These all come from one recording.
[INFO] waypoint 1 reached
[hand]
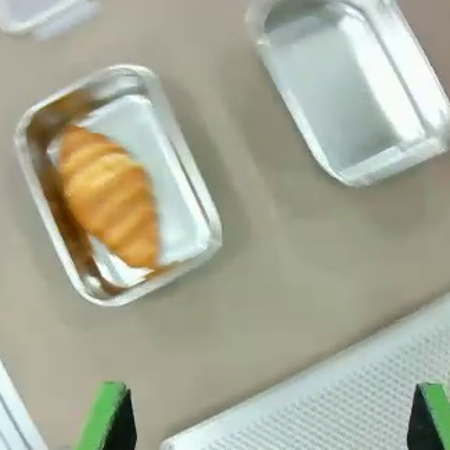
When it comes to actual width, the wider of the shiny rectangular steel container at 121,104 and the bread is the shiny rectangular steel container.
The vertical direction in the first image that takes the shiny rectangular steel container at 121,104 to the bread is down.
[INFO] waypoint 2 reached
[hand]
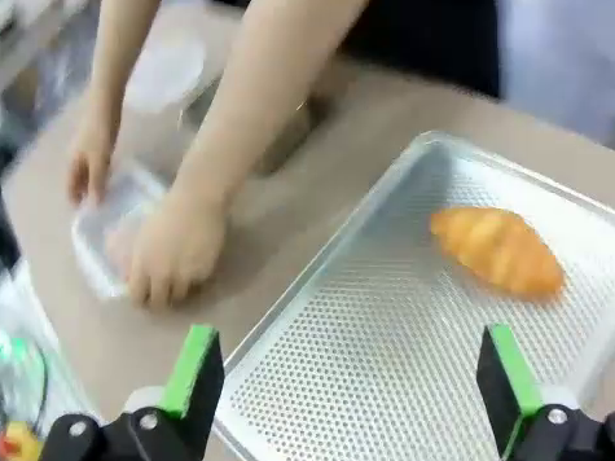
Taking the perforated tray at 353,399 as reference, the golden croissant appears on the right side in the photo.
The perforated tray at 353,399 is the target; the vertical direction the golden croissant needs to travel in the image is down.
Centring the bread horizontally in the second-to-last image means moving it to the right.
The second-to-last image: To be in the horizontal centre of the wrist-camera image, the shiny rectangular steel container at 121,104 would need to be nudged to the right.
